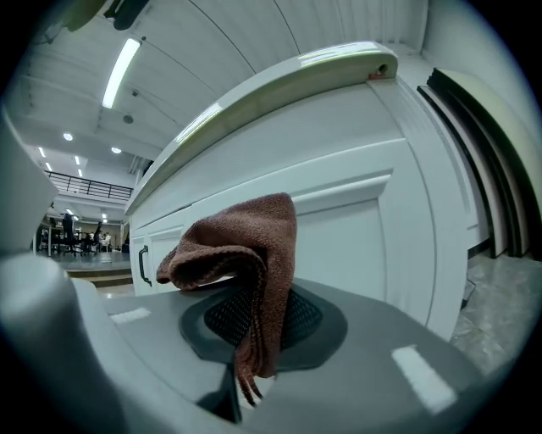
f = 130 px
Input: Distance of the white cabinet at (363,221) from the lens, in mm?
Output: It's roughly 101 millimetres from the lens.
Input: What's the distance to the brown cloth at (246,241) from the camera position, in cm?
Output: Approximately 8 centimetres.
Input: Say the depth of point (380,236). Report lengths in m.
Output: Depth: 0.09 metres.
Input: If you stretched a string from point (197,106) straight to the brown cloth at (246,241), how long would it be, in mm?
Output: approx 2953 millimetres
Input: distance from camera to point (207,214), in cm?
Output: 18 centimetres.
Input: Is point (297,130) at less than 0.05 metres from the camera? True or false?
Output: false
